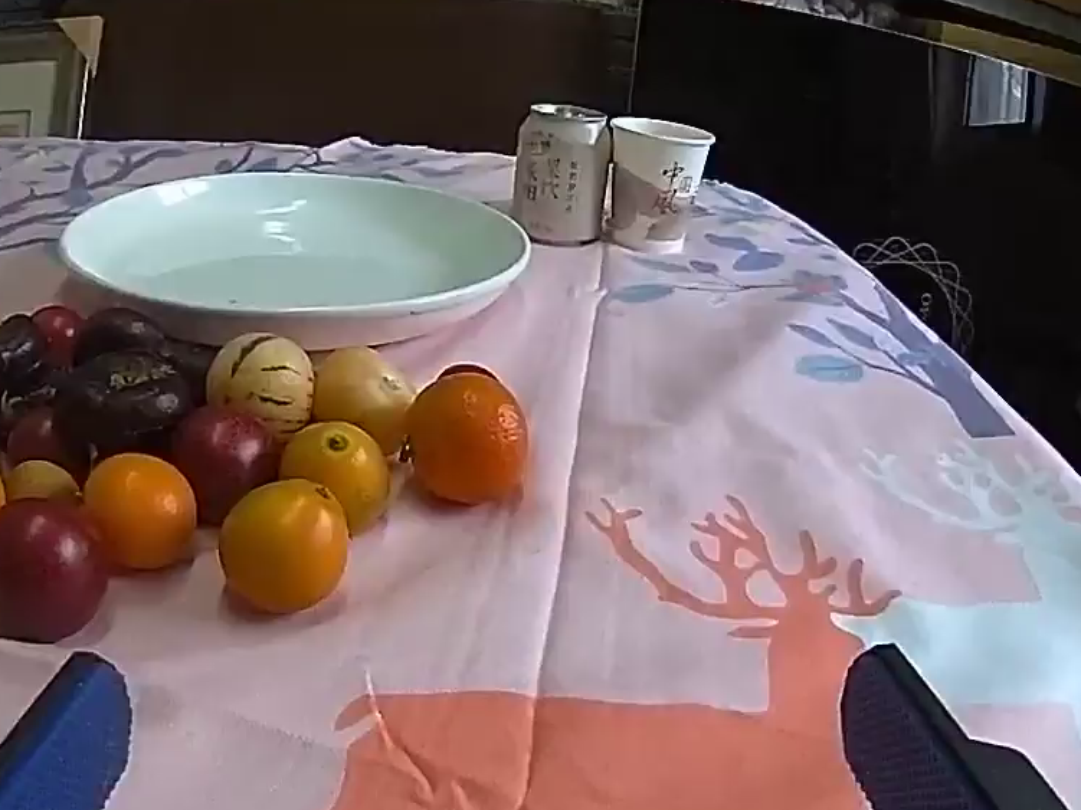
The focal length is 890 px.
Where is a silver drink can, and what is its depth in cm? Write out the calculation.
Pixel: (560, 144)
Opposite edges: (516, 169), (606, 179)
Size in the image = √((606 − 516)² + (179 − 169)²) = 91 px
Real size ≈ 6.2 cm
Depth = focal length × real size ÷ size in the image = 890 × 6.2 ÷ 91 = 60.6 cm
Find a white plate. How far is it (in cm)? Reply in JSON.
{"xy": [328, 262], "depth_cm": 51.0}
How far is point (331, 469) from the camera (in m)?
0.273
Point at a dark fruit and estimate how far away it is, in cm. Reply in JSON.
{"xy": [41, 567], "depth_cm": 21.0}
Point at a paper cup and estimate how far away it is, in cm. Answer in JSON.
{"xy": [657, 157], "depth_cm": 56.6}
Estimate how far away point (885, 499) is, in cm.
32.6
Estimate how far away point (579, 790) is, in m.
0.198
